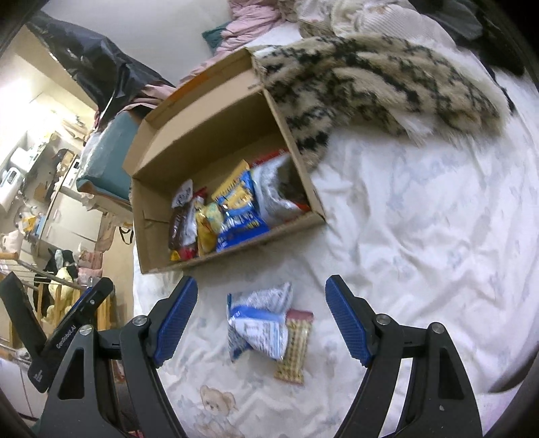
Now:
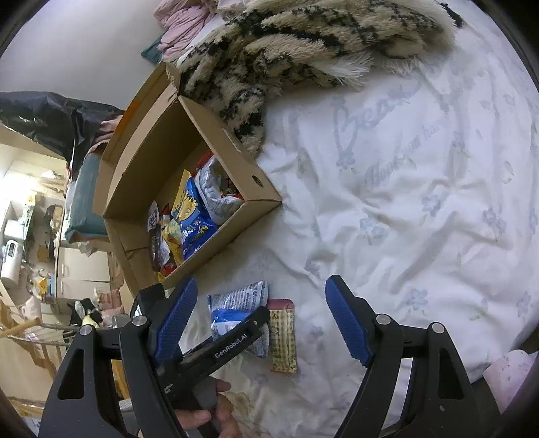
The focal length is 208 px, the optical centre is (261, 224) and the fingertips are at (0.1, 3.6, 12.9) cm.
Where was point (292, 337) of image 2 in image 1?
[305, 348]
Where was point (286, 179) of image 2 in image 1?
[336, 202]
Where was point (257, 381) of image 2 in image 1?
[252, 385]
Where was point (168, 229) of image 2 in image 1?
[205, 212]
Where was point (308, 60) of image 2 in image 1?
[388, 105]
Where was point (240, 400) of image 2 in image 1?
[225, 399]
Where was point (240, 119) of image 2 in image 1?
[307, 132]
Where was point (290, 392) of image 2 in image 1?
[284, 400]
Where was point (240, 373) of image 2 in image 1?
[234, 374]
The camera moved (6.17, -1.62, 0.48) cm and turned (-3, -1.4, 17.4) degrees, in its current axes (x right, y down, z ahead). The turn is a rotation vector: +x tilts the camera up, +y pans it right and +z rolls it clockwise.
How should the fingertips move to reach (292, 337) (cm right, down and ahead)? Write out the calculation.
In image 1: (305, 348)
Lens distortion: too large to triangulate
Depth by eye ≈ 21.2 cm
Right of the camera ≈ 3.6 cm
Down from the camera ≈ 13.0 cm
Offset = (right, down, depth) - fingertips = (3.6, 13.0, 21.2) - (0.1, 3.6, 12.9) = (3.5, 9.4, 8.3) cm
If I closed now, would that point be between the fingertips? no
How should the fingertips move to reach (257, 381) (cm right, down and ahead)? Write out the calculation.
In image 1: (252, 385)
Lens distortion: too large to triangulate
Depth by eye ≈ 22.5 cm
Right of the camera ≈ -0.4 cm
Down from the camera ≈ 21.7 cm
Offset = (right, down, depth) - fingertips = (-0.4, 21.7, 22.5) - (0.1, 3.6, 12.9) = (-0.5, 18.1, 9.6) cm
If I closed now, would that point be between the fingertips? no
